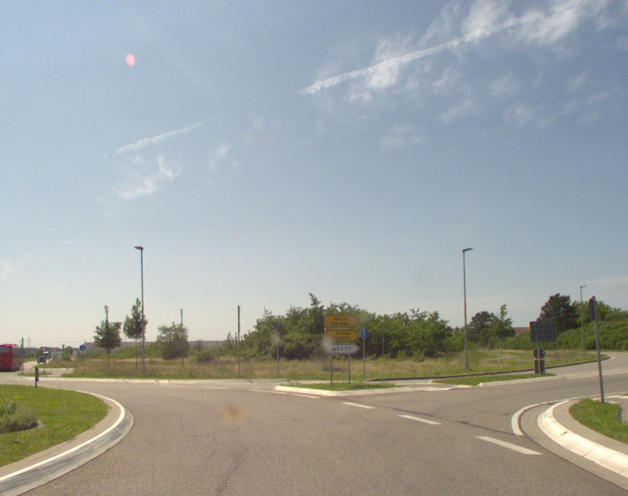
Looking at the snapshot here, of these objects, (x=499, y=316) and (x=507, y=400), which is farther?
(x=499, y=316)

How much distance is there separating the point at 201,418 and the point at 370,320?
62.6 m

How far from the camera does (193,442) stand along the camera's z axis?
747cm

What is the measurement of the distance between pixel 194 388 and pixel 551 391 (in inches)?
538

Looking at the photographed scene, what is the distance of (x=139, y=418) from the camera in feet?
33.5

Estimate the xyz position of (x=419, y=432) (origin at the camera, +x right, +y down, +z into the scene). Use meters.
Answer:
(1.92, 3.37, 9.20)

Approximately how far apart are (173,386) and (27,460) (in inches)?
661

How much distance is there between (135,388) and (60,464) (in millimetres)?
14607

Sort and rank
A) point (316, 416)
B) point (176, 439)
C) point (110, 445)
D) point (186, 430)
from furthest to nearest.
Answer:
point (316, 416), point (186, 430), point (176, 439), point (110, 445)

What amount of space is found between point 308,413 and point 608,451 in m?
6.25

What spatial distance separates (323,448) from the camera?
7422 millimetres

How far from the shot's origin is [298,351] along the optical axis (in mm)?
64546

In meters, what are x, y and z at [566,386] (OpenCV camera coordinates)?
(10.27, 5.80, 22.17)

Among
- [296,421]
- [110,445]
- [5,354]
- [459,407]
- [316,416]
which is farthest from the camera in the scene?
[5,354]

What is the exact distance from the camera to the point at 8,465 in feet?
16.4

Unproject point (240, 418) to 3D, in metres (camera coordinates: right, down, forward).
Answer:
(-1.66, 3.73, 10.58)

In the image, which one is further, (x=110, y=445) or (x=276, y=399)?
(x=276, y=399)

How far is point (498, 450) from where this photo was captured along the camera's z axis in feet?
25.0

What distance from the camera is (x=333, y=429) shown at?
9.34 m

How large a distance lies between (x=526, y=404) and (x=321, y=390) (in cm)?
607

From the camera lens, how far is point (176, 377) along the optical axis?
94.6 feet

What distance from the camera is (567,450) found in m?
7.83

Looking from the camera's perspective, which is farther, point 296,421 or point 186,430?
point 296,421
